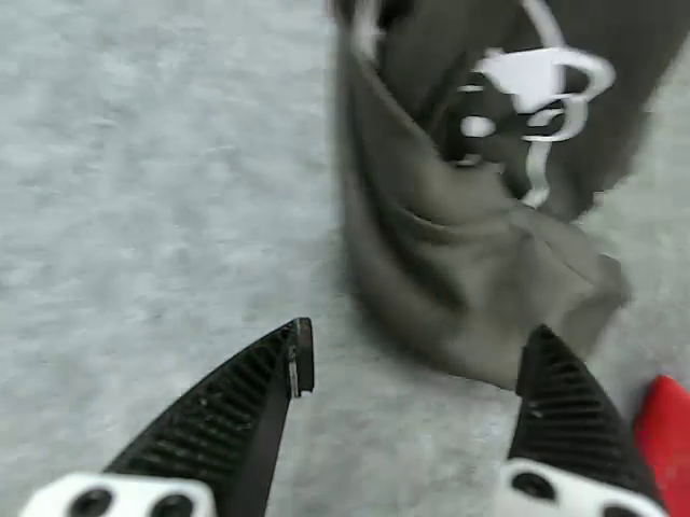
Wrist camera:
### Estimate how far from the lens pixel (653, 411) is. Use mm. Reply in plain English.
Its depth is about 251 mm.

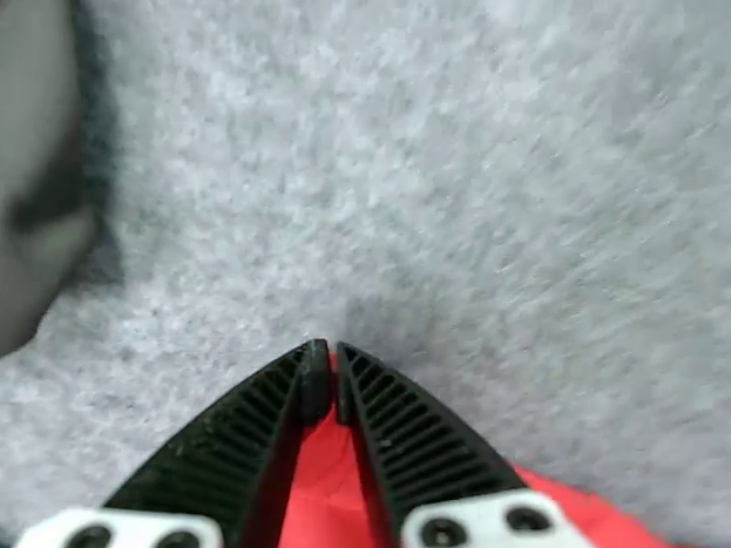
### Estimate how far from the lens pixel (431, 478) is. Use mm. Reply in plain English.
Its depth is about 86 mm.

